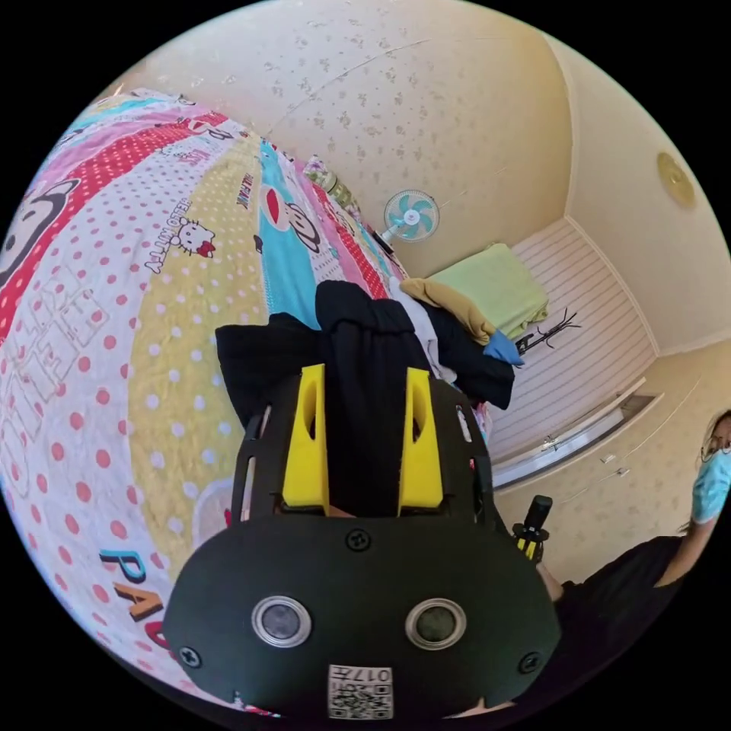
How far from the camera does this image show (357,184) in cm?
117.7

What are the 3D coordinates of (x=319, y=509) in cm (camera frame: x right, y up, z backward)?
(-1.6, -4.3, -6.0)

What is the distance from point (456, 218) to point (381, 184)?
3.174 ft

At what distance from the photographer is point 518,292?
211.2 centimetres

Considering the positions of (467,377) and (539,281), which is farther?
(539,281)

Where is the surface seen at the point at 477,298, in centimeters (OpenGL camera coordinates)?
(129.4, 90.1, -229.2)

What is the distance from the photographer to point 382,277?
2.658 ft

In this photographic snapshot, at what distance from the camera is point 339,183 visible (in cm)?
103.2

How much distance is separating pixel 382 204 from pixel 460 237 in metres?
1.146

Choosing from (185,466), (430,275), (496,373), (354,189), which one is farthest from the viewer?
(430,275)

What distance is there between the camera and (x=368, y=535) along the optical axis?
0.154 feet

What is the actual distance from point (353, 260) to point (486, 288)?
2276 mm

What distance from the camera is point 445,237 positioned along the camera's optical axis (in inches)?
77.43

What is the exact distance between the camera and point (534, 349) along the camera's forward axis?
2346 mm

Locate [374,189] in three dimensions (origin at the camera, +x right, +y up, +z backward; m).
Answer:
(0.036, 1.367, -1.251)

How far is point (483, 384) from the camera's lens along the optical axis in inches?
33.48

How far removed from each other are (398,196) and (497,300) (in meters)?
1.675

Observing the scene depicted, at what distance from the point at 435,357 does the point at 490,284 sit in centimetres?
222.7

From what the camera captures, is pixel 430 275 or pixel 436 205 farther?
pixel 430 275

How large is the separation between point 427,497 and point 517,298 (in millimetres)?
2854

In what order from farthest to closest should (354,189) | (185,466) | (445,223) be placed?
(445,223), (354,189), (185,466)

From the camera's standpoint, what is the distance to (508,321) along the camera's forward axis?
2.174m

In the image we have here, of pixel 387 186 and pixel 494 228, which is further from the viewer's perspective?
pixel 494 228
